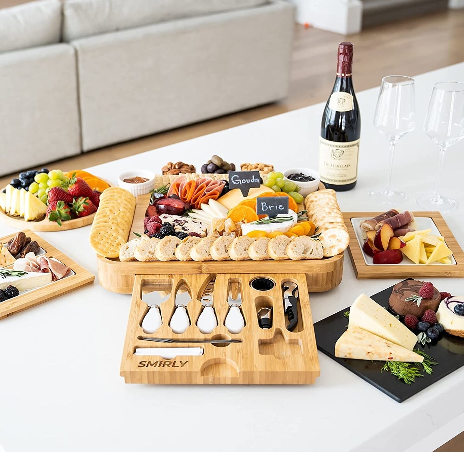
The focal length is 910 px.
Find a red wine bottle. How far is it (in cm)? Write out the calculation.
Location: (341, 127)
Edge pixels: (337, 190), (345, 42)
Size in the image = sqrt((345 - 337)^2 + (190 - 42)^2) = 148 px
Actual size: about 26.8 cm
Depth = focal length * actual size / size in the image = 910 * 26.8 / 148 = 164.8 cm
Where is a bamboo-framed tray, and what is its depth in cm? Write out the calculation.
Location: (222, 359)
Edge pixels: (125, 334), (313, 335)
Size in the image = sqrt((313 - 125)^2 + (335 - 334)^2) = 188 px
Actual size: about 25.4 cm
Depth = focal length * actual size / size in the image = 910 * 25.4 / 188 = 122.9 cm
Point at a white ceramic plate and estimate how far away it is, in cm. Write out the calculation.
Location: (406, 261)
Edge pixels: (356, 237), (453, 257)
Size in the image = sqrt((453 - 356)^2 + (257 - 237)^2) = 99 px
Actual size: about 16.9 cm
Depth = focal length * actual size / size in the image = 910 * 16.9 / 99 = 155.3 cm
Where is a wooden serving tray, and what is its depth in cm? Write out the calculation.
Location: (128, 271)
Edge pixels: (96, 256), (341, 271)
Size in the image = sqrt((341 - 96)^2 + (271 - 256)^2) = 245 px
Actual size: about 36.7 cm
Depth = focal length * actual size / size in the image = 910 * 36.7 / 245 = 136.3 cm
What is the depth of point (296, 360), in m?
1.206
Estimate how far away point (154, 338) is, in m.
1.235
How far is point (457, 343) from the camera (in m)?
1.261
